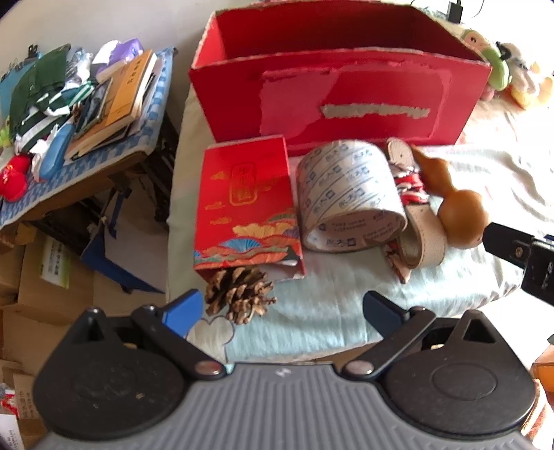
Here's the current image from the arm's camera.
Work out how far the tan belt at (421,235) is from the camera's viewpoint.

16.8 cm.

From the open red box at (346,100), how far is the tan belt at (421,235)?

12.4 cm.

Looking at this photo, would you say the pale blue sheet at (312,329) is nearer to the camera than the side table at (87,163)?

Yes.

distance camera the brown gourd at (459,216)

16.5 cm.

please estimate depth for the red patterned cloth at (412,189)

18.7 cm.

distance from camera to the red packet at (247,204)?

18.1 cm.

